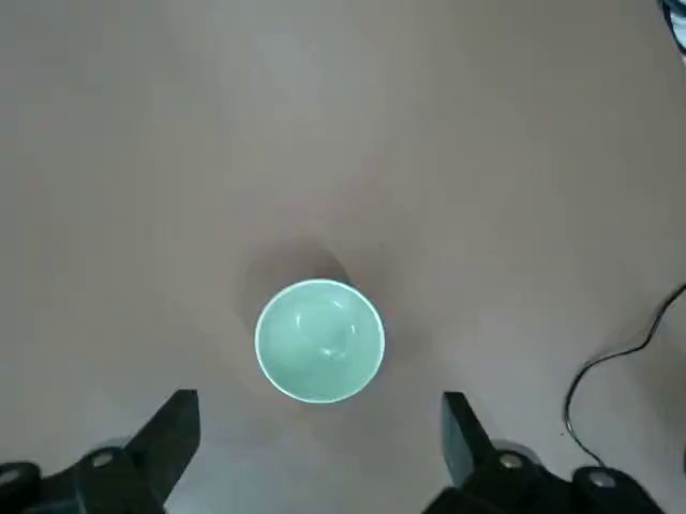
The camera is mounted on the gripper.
the small pale green bowl real width:
121mm
